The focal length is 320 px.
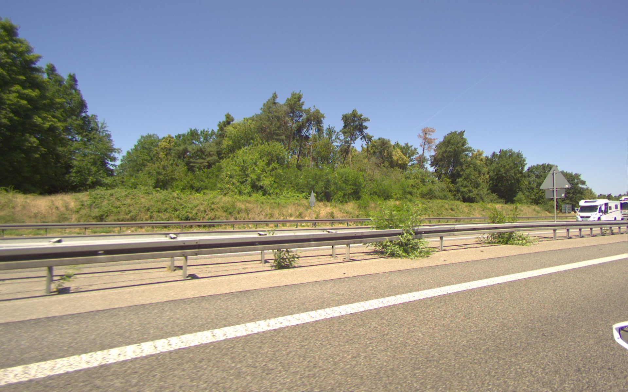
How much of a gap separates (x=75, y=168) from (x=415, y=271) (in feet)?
152

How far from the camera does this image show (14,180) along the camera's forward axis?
26.5 m

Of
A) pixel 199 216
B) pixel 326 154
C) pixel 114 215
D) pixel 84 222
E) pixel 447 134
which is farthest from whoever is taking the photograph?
pixel 447 134

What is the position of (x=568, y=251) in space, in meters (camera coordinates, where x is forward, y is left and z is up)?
(9.53, -7.45, -1.52)

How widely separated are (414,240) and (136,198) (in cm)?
2492

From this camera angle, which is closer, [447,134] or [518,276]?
[518,276]

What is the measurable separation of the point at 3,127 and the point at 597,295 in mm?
36538

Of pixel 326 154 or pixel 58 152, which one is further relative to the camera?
pixel 326 154

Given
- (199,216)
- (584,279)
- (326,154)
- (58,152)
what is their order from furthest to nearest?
(326,154)
(58,152)
(199,216)
(584,279)

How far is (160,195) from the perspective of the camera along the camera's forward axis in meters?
27.4

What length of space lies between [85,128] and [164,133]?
34.0 m

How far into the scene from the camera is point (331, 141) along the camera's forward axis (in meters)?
77.7

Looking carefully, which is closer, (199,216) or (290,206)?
(199,216)

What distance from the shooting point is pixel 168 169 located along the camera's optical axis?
31105 mm

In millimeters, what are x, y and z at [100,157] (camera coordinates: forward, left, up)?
(41700, 27918, 5055)

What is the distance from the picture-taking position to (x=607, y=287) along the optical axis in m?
5.64

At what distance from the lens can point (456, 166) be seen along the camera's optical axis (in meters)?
79.1

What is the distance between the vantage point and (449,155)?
3138 inches

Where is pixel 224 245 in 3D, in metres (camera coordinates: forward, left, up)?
(6.17, 1.77, -0.87)

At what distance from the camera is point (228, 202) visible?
97.8ft

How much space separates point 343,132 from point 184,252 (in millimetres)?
66757

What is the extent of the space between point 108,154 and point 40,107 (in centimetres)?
980

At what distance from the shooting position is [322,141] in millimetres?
68953
